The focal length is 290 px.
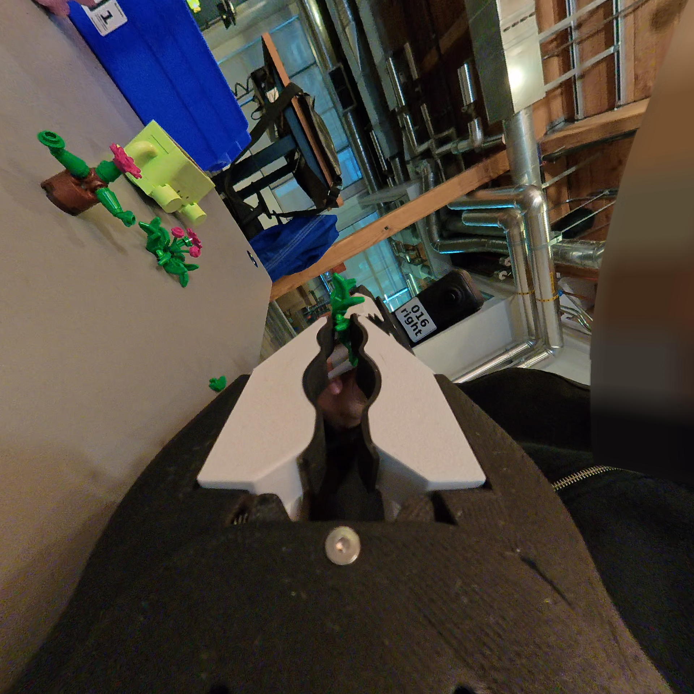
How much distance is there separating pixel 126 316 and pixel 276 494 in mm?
124

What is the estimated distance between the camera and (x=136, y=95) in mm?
308

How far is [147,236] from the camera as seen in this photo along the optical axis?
18.9cm

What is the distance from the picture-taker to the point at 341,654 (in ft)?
0.129

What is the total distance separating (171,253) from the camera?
0.673 feet

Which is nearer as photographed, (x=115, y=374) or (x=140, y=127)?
(x=115, y=374)

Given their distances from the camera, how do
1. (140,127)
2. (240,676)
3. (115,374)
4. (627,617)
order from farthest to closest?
(140,127) > (627,617) > (115,374) > (240,676)

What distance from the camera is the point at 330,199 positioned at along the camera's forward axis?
5.134 feet

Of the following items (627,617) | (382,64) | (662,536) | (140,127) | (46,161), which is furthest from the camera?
(382,64)

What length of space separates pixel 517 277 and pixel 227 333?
10.355 ft

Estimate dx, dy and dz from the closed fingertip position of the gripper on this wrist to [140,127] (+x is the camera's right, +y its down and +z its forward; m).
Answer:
(-0.219, -0.218, 0.156)

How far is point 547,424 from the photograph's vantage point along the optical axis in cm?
31.6

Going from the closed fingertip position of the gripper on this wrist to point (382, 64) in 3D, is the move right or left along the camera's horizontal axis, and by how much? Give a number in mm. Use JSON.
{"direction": "right", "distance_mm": 462}

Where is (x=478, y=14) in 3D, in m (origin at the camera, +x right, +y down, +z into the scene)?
(0.918, -2.317, 2.028)

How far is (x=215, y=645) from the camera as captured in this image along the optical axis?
4.0cm

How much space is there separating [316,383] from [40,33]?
32.7cm

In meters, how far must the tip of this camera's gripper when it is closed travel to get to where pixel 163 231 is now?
0.155

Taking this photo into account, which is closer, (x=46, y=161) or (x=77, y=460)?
(x=77, y=460)

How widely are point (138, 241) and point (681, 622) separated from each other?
38.3cm

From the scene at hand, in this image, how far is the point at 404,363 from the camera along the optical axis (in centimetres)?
10.0

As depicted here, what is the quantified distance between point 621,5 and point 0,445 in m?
3.550

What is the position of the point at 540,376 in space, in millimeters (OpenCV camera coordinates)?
(244, 37, 368)

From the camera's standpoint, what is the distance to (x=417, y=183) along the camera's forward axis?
13.309 ft

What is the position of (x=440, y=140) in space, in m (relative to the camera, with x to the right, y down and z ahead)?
(1.220, -2.708, 3.816)

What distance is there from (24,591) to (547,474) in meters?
0.318

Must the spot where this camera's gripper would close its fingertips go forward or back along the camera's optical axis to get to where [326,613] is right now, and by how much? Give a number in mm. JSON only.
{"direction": "back", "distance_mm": 110}
